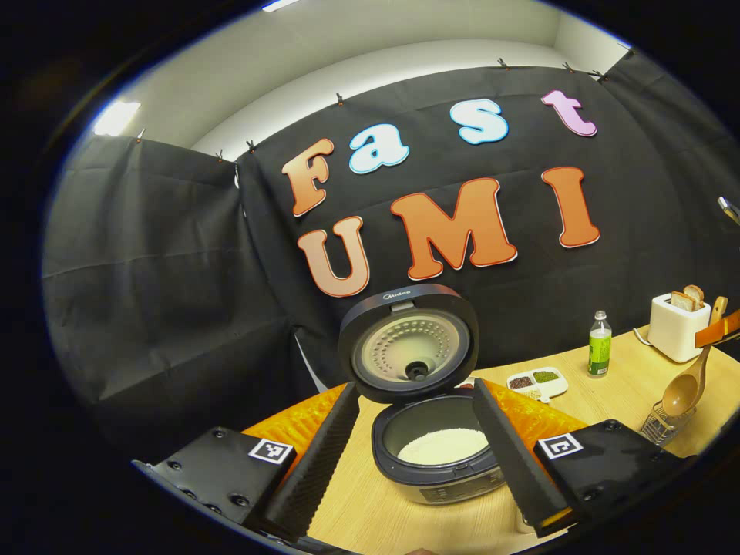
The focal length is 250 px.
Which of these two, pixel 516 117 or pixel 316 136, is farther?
pixel 316 136

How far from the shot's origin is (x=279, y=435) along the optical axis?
0.083 meters

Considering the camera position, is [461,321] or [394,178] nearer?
[461,321]

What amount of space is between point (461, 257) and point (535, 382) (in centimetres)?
48.9

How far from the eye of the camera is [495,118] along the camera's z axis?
0.601 m

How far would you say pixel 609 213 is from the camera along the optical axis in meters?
0.484

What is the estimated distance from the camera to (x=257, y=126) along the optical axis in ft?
3.673

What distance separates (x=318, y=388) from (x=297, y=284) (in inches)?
24.50

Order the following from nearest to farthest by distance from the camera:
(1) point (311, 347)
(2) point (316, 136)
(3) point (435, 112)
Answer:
(3) point (435, 112) < (2) point (316, 136) < (1) point (311, 347)

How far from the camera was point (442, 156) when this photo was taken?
0.714 meters

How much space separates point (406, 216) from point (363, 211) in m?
0.171

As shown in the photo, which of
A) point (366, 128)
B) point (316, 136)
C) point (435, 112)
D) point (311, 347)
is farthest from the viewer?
point (311, 347)

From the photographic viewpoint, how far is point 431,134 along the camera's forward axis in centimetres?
72.1

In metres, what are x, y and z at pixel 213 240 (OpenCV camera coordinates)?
(-0.696, -0.180, 0.915)

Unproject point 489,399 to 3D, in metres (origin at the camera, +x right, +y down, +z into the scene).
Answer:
(0.061, 0.075, 0.105)

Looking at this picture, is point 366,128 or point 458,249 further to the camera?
point 366,128

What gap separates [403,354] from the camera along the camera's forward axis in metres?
0.400

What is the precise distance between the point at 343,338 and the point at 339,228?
0.655m

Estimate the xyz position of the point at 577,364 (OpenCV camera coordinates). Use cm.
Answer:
(59.7, 29.5, 48.8)

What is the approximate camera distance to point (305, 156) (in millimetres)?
966

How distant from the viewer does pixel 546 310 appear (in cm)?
63.5

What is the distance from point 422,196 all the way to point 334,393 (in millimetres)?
758

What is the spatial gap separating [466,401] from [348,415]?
363 mm
